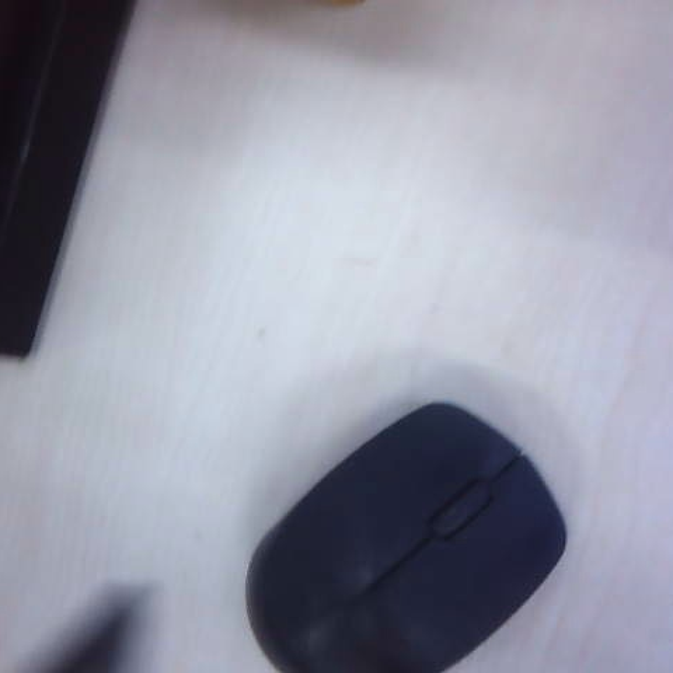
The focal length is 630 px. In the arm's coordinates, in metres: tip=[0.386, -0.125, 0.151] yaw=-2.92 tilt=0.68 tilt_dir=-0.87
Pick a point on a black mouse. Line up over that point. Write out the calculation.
Black mouse: at (429, 536)
Where the gripper would land: (372, 502)
Error right in the image: about 0.016 m
Error up in the image: about -0.007 m
Image right, in the arm's axes = (cos(yaw), sin(yaw)) = (cos(-2.92), sin(-2.92)) = (-0.976, -0.220)
Image up, in the arm's axes = (-sin(yaw), cos(yaw)) = (0.220, -0.976)
Move = error right * image right + error up * image up = 0.016 * (-0.976, -0.220) + (-0.007) * (0.220, -0.976) = (-0.017, 0.003) m
Target = tip + move = (0.386, -0.125) + (-0.017, 0.003) = (0.369, -0.122) m
Distance to move = sqrt((-0.017)^2 + 0.003^2) = 0.017 m
Already lined up (within 0.02 m)? 0.017 < 0.02, so yes
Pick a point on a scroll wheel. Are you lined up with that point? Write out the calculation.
Scroll wheel: at (473, 501)
Where the gripper would land: (372, 502)
Error right in the image: about 0.027 m
Error up in the image: about 0.002 m
Image right, in the arm's axes = (cos(yaw), sin(yaw)) = (cos(-2.92), sin(-2.92)) = (-0.976, -0.220)
Image up, in the arm's axes = (-sin(yaw), cos(yaw)) = (0.220, -0.976)
Move = error right * image right + error up * image up = 0.027 * (-0.976, -0.220) + 0.002 * (0.220, -0.976) = (-0.026, -0.008) m
Target = tip + move = (0.386, -0.125) + (-0.026, -0.008) = (0.360, -0.133) m
Distance to move = sqrt((-0.026)^2 + (-0.008)^2) = 0.027 m
Lined up (within 0.02 m)? 0.027 >= 0.02, so no
